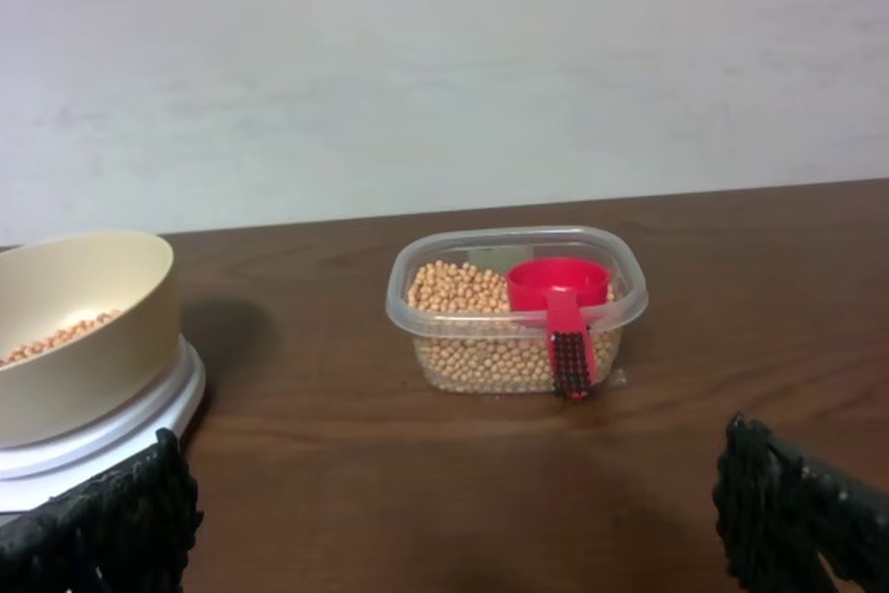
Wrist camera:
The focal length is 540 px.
What side-to-side motion aligns the claw with the scoop at column 550, row 279? Answer: right: 0.07m
How much space is there between your fingertips and the bowl at column 27, row 290? Answer: ~0.40m
How far ahead of the fingertips is the scoop at column 550, row 279, measured along the gripper's pointing direction? Answer: ~0.25m
